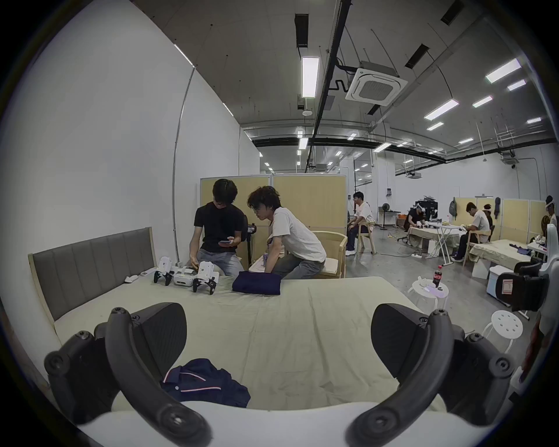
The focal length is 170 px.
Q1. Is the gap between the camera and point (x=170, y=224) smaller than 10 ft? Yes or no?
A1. Yes

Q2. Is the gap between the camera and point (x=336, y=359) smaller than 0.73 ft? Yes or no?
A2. No

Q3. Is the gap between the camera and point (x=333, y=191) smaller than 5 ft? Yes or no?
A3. No

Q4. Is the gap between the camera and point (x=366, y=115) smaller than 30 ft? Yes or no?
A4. Yes

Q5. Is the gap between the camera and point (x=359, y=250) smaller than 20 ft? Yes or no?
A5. Yes

